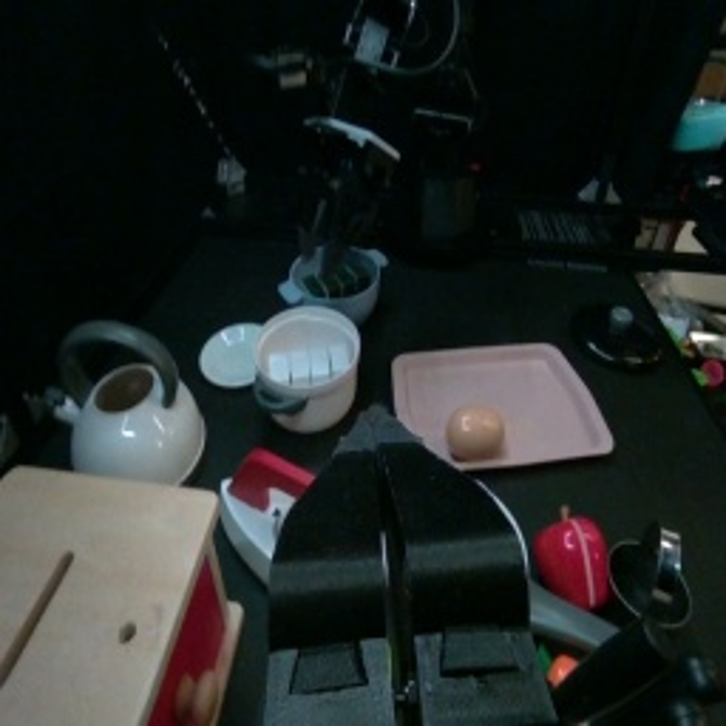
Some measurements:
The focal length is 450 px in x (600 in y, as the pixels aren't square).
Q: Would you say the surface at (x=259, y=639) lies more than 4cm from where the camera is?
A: yes
